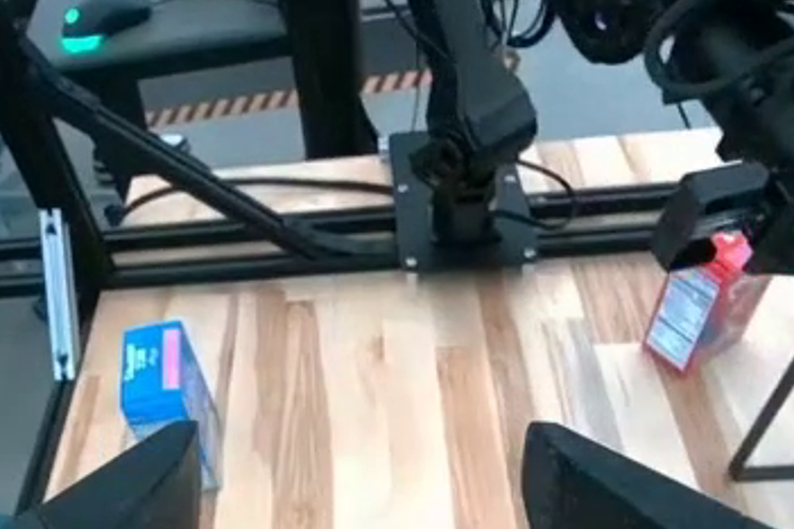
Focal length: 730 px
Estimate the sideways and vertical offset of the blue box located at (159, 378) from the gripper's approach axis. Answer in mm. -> 108 millimetres to the left and 149 millimetres down
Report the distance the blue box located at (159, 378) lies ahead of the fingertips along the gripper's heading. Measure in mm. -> 358 millimetres
